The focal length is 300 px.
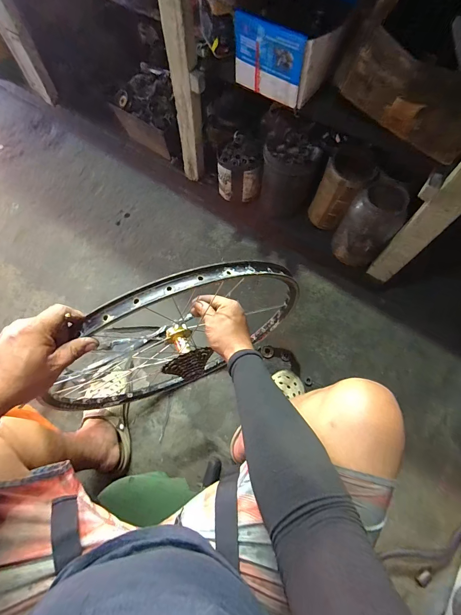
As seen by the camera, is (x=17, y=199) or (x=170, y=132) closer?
(x=170, y=132)

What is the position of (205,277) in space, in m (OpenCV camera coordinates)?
(-0.037, -0.045, 0.442)

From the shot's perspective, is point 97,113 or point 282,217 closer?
point 282,217

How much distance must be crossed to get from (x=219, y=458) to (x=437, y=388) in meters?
0.684

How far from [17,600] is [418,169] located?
103.1 centimetres

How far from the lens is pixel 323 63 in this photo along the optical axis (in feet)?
2.123

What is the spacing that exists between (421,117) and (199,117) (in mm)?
586

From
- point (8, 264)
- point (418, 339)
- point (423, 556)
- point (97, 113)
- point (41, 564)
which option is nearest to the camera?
point (41, 564)

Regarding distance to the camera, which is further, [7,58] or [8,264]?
[7,58]

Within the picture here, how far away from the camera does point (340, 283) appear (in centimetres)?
103.2

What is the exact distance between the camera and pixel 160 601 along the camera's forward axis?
0.905 feet

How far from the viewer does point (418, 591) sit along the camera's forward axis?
718 mm

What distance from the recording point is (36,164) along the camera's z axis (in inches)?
48.78

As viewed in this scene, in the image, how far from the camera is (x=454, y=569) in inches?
27.66

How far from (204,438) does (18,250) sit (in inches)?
37.22

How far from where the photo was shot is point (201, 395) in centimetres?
90.0

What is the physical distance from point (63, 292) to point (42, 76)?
890 mm

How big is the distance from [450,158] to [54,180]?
132.6 centimetres

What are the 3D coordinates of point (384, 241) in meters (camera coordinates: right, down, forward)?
(0.427, -0.182, 0.825)

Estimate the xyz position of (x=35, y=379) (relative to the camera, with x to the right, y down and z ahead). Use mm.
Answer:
(-235, 86, 359)

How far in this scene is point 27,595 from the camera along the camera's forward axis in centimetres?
35.2

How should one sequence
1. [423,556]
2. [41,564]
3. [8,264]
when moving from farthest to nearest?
[8,264] > [423,556] > [41,564]

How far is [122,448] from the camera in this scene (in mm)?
807
